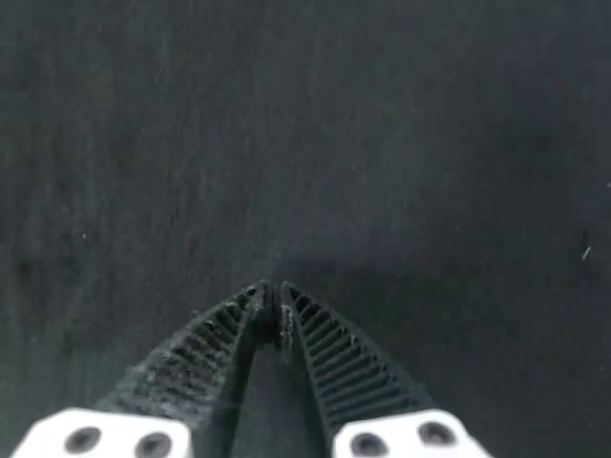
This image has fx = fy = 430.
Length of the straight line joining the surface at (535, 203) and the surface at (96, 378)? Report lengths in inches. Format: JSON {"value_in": 6.9}
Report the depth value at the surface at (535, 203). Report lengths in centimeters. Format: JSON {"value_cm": 17.4}
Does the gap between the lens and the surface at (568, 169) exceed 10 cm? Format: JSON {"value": true}
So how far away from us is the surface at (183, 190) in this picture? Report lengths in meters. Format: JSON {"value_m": 0.161}
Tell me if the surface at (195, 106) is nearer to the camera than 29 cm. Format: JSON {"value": true}
